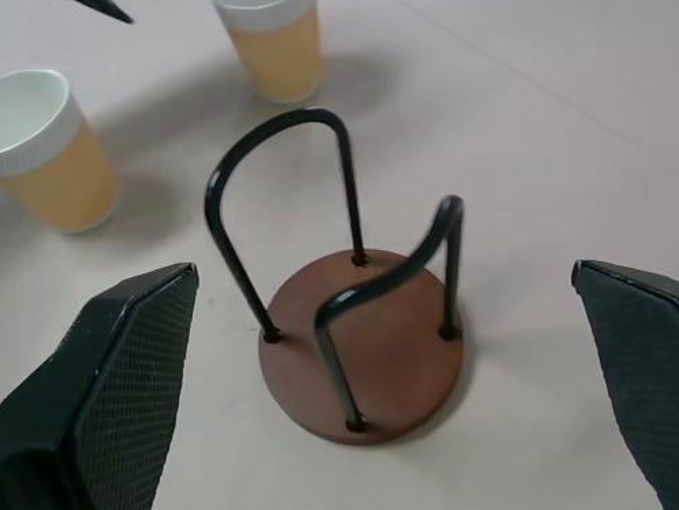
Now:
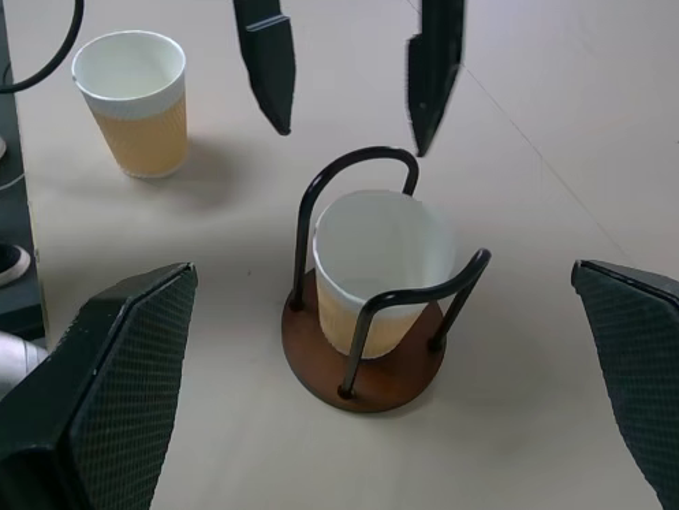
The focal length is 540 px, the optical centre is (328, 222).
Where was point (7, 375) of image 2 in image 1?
hidden
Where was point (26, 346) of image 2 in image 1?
hidden
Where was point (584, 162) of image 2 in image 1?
[574, 66]
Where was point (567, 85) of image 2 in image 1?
out of view
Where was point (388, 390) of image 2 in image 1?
[404, 405]
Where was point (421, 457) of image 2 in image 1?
[465, 480]
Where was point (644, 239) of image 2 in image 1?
[671, 134]
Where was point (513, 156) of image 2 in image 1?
[489, 85]
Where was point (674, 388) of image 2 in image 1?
on the gripper
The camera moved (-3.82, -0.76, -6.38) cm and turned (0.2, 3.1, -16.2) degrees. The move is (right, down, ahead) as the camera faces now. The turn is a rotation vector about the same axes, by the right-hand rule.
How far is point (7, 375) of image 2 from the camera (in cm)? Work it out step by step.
Match in image 1: hidden, so can't triangulate
Depth: about 44.3 cm
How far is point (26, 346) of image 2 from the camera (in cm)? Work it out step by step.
Match in image 1: hidden, so can't triangulate
Depth: about 46.5 cm
